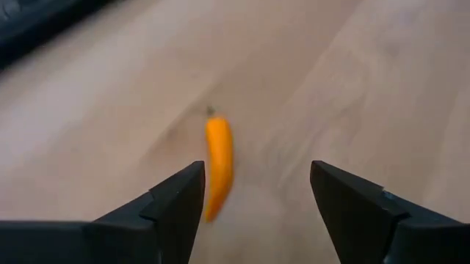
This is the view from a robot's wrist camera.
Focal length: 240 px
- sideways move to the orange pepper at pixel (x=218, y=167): left: 2.0 cm
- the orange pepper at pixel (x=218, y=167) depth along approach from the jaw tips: 1.2 cm
